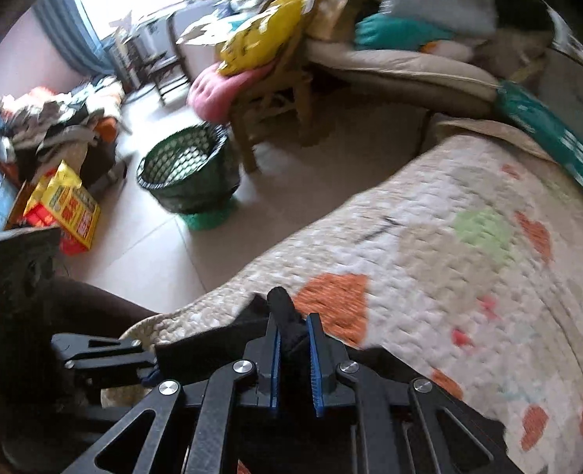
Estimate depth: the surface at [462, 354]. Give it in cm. 16.8cm.
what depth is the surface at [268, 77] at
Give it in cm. 59.9cm.
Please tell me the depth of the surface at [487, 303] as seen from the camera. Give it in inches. 7.3in.
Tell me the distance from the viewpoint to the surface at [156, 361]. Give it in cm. 11.8cm.
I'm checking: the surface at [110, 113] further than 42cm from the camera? Yes.
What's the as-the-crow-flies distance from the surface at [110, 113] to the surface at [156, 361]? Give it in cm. 128.7cm.
